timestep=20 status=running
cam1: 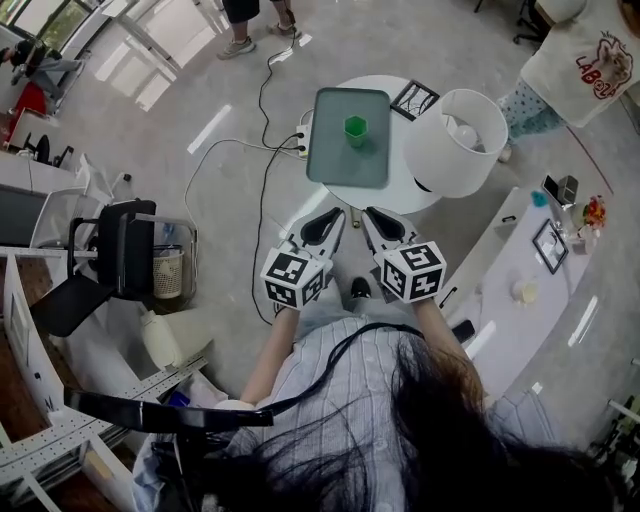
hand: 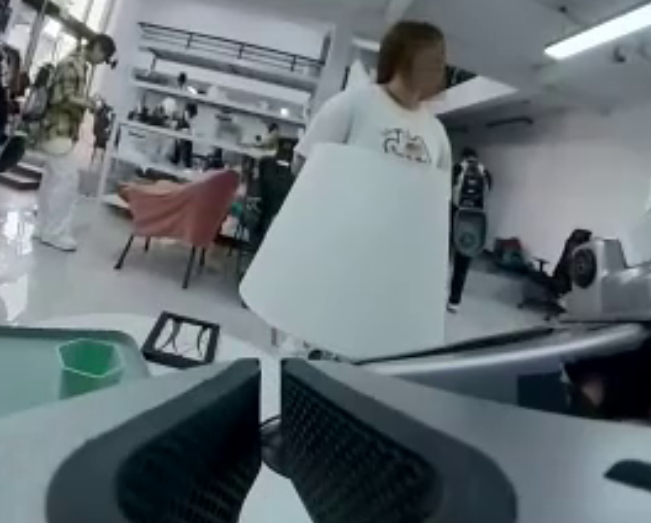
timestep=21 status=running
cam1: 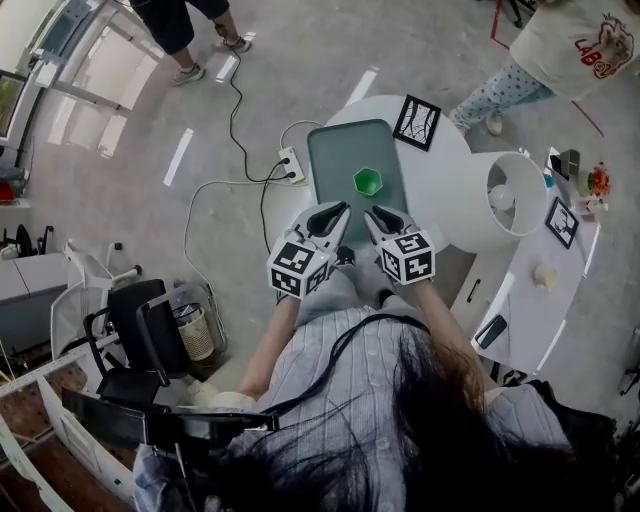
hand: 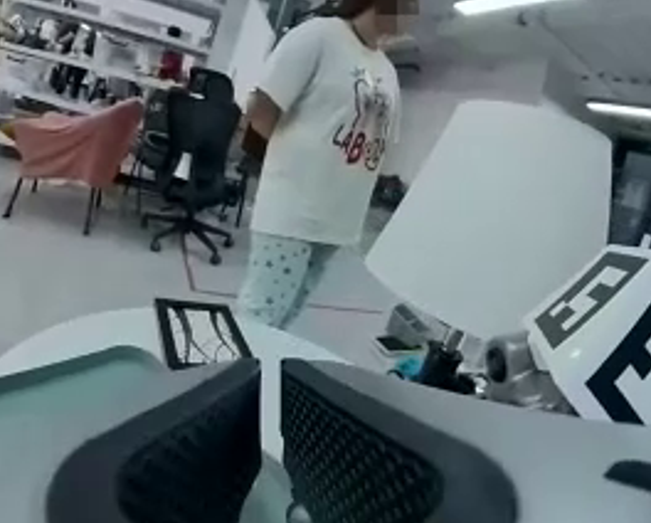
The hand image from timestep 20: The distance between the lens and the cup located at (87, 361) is 1.1 ft.
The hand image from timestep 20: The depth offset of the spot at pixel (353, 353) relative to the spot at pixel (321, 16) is -10.6 ft.
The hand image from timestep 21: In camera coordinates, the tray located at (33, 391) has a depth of 0.9 ft.
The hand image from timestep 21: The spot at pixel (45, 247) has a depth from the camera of 5.4 ft.
